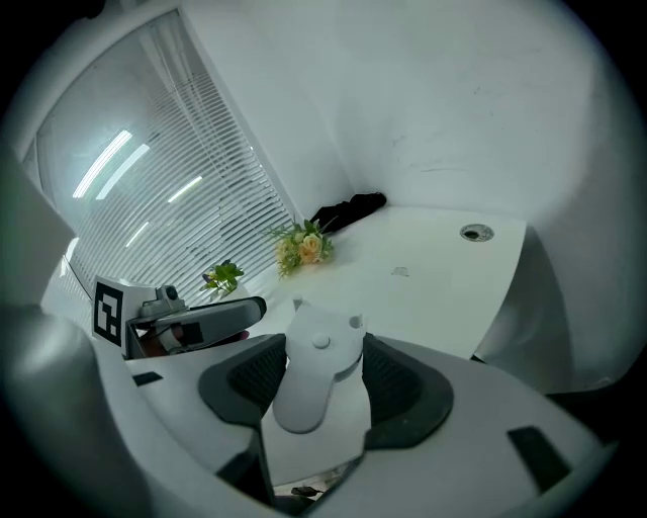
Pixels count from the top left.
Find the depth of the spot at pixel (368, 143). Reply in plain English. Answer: Its depth is about 16.7 inches.
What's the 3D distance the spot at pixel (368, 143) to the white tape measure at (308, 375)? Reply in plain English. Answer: Close to 23.2 inches.
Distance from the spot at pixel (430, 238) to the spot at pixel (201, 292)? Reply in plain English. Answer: About 31.0 inches, straight-line.
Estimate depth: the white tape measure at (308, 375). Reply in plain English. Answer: Depth: 3.1 inches.
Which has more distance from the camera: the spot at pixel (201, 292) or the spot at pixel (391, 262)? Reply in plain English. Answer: The spot at pixel (201, 292) sits farther back.
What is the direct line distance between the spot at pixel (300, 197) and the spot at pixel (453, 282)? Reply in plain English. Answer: I'd say 21.8 inches.
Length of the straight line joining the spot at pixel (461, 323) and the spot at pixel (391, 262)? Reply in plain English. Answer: That's roughly 6.5 inches.
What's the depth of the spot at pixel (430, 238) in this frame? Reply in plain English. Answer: Roughly 11.1 inches from the viewpoint.
